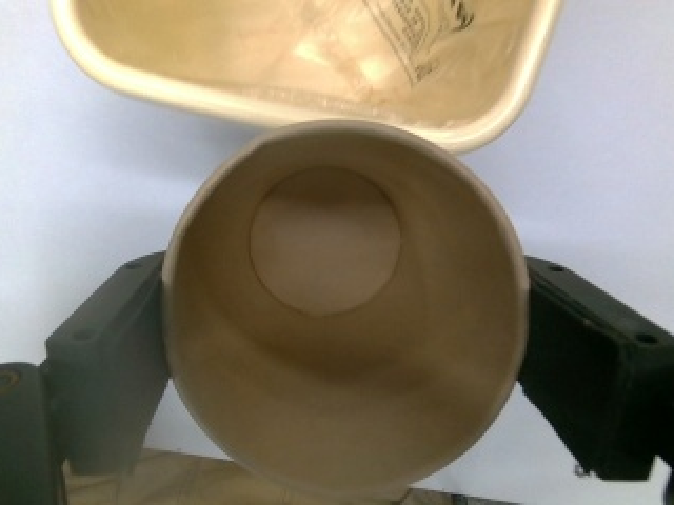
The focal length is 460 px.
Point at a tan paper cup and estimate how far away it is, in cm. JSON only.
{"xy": [344, 270], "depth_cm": 16.4}
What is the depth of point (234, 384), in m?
0.10
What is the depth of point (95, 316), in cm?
7.0
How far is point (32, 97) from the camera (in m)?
0.28
